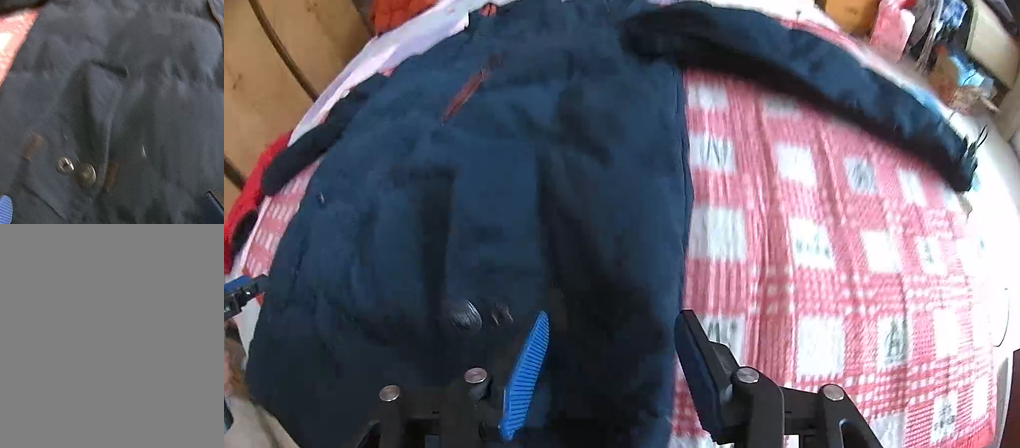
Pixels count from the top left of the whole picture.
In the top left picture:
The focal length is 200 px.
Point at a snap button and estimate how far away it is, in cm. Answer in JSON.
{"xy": [85, 175], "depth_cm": 15.6}
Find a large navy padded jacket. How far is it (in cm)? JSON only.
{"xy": [153, 72], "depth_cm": 19.3}
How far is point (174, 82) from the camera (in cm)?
18.5
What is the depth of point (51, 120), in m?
0.176
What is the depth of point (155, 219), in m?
0.137
